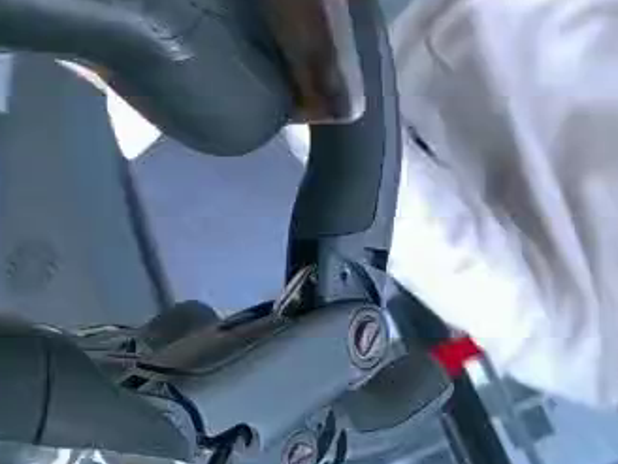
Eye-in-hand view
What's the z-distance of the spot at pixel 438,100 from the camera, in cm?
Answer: Seen from the camera, the spot at pixel 438,100 lies at a depth of 93.4 centimetres.
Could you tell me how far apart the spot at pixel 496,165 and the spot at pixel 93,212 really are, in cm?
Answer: Between the spot at pixel 496,165 and the spot at pixel 93,212, the distance is 75.6 centimetres.
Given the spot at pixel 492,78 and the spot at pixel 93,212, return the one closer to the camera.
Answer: In the comparison between the spot at pixel 492,78 and the spot at pixel 93,212, the closer to the camera is the spot at pixel 492,78.
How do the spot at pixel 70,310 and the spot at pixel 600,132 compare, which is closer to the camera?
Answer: In the comparison between the spot at pixel 70,310 and the spot at pixel 600,132, the closer to the camera is the spot at pixel 600,132.
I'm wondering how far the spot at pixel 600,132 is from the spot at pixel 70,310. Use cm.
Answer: The direct distance between the spot at pixel 70,310 and the spot at pixel 600,132 works out to 83.2 centimetres.
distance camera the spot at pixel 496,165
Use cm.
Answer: The spot at pixel 496,165 has a depth from the camera of 89.4 centimetres.
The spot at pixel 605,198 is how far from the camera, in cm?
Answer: Along the camera's viewing axis, the spot at pixel 605,198 is 84.9 centimetres out.
